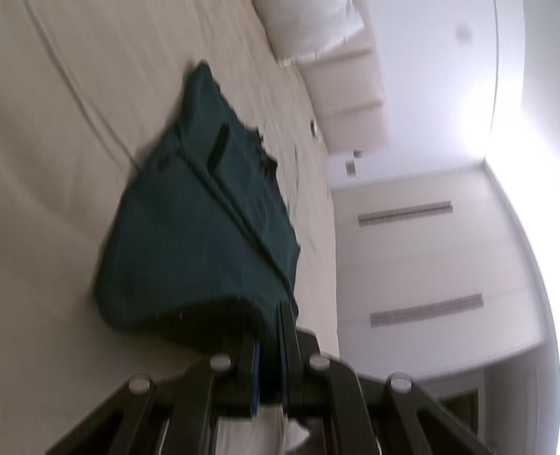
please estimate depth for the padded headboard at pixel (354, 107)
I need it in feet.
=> 6.3
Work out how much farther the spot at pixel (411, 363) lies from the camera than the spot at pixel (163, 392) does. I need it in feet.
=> 5.8
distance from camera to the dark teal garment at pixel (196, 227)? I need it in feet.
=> 1.0
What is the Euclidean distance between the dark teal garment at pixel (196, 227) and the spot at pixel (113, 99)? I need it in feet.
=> 0.6
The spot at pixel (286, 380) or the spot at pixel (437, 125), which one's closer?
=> spot at pixel (286, 380)
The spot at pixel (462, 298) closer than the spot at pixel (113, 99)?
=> No.
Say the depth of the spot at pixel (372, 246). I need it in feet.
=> 8.4
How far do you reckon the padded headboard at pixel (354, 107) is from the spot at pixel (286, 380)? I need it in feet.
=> 7.2
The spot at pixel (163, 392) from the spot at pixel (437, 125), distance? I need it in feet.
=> 9.6
